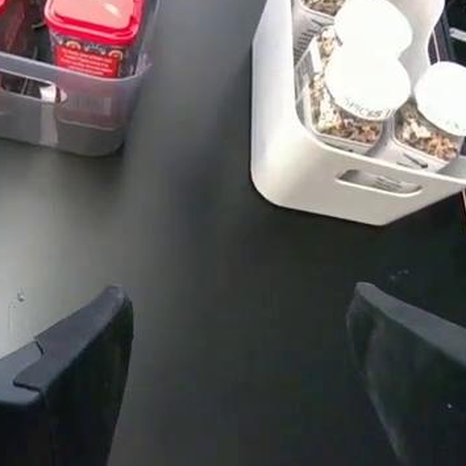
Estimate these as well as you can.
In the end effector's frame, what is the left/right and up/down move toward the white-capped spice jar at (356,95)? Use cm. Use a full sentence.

The sideways and vertical offset from the gripper's axis to the white-capped spice jar at (356,95) is 7.1 centimeters right and 4.8 centimeters up.

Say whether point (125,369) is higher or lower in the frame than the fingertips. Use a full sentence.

Point (125,369) is lower in the frame.

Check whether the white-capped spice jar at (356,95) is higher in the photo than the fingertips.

Yes.

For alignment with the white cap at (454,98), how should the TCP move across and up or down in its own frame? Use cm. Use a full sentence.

The alignment correction needed for the white cap at (454,98) in the gripper's own frame is 13.3 centimeters right and 4.6 centimeters up.

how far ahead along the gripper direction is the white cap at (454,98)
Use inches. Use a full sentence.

The axial distance from the jaws to the white cap at (454,98) is 6.1 inches.

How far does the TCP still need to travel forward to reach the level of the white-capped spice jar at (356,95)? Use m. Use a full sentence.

Along the tool axis, the white-capped spice jar at (356,95) sits beyond the tool tip by 0.138 meters.

